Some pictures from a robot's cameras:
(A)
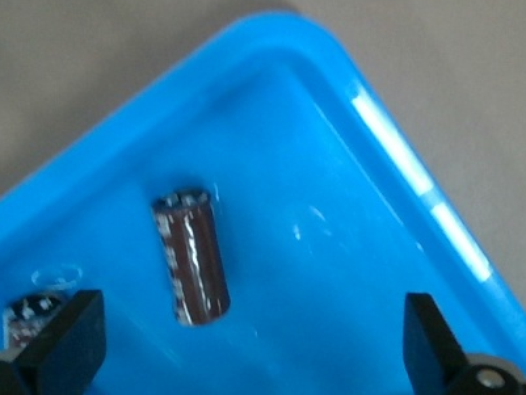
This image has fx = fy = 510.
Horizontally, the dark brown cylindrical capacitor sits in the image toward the left.
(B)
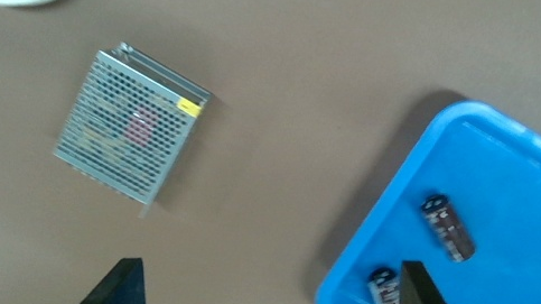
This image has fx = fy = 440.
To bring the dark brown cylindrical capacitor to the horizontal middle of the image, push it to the left.
